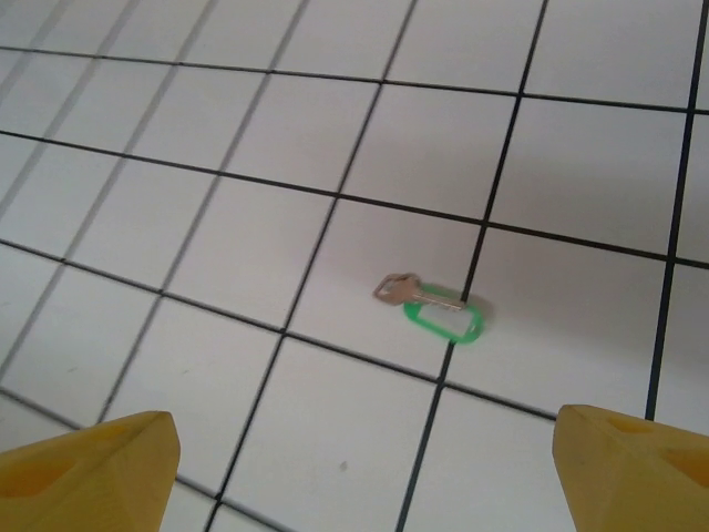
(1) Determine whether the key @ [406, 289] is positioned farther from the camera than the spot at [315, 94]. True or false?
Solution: false
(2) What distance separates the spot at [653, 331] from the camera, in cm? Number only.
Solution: 22.4
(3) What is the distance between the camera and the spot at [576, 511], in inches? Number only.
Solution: 3.4
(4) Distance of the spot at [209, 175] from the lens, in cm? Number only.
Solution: 33.6
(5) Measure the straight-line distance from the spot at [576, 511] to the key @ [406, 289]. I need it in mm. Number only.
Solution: 180
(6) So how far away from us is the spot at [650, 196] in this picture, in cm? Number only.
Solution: 25.0
